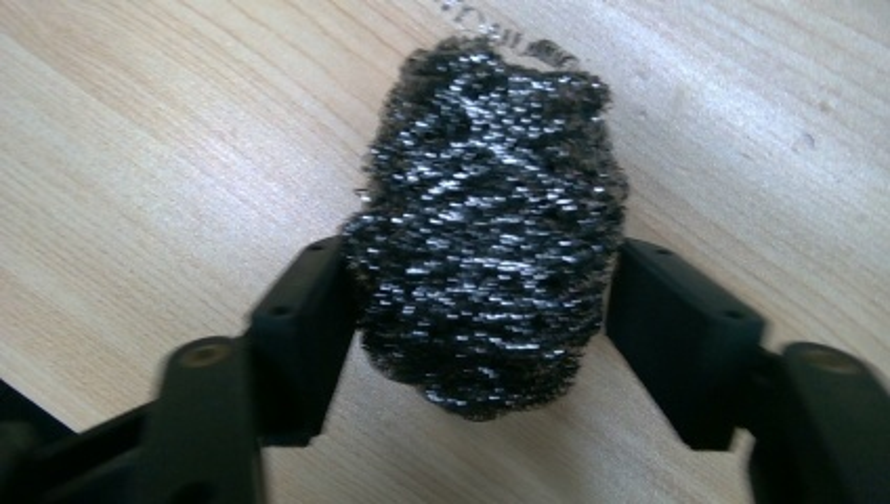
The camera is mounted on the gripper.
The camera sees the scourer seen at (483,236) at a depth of 0.064 m.
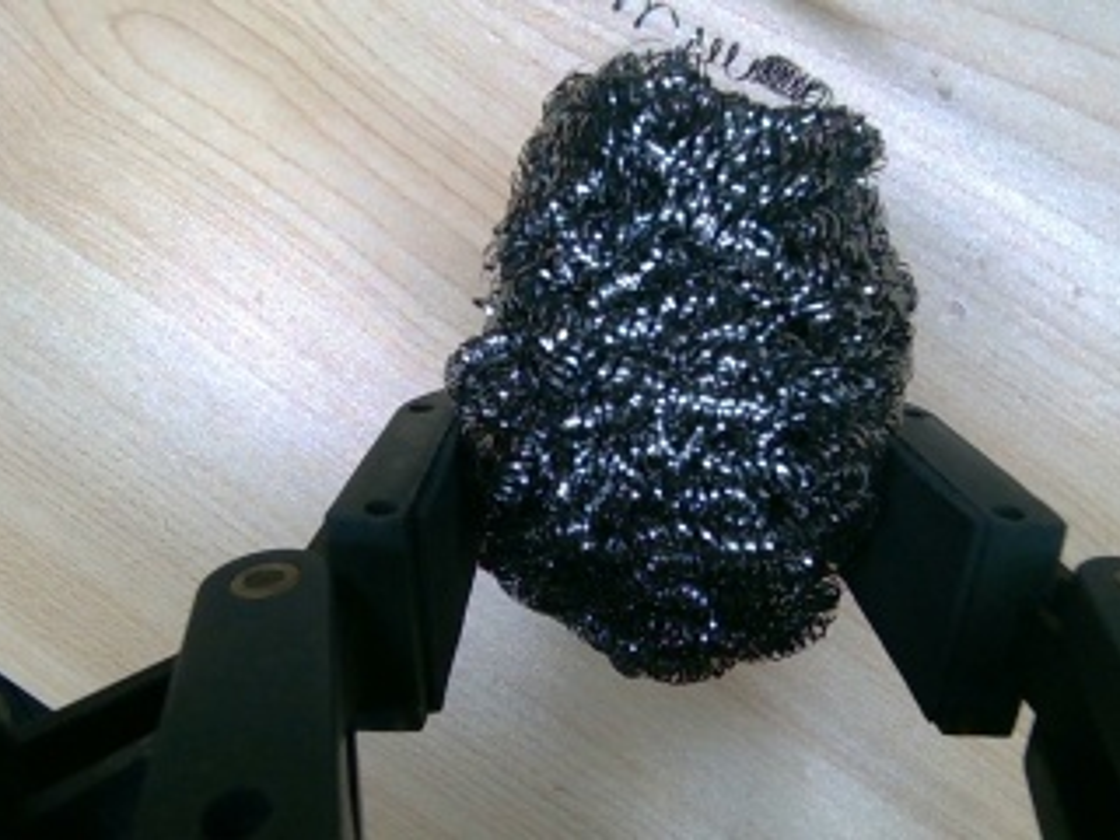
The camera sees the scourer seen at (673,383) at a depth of 0.076 m.
